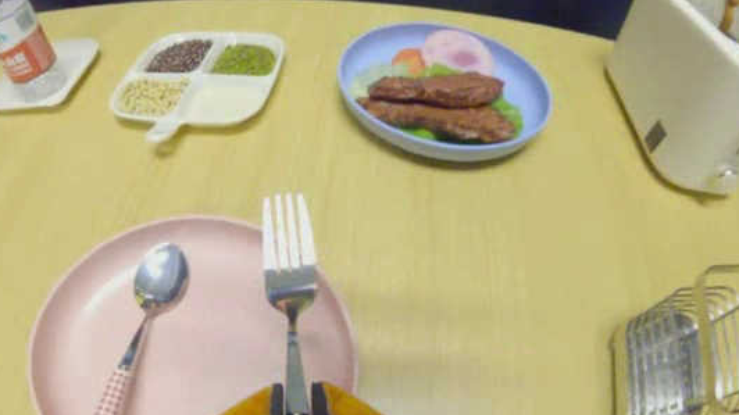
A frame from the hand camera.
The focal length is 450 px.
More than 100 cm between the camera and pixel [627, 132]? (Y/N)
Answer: N
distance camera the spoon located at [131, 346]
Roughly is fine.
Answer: 23 cm
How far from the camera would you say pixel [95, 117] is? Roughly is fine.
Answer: 38 cm
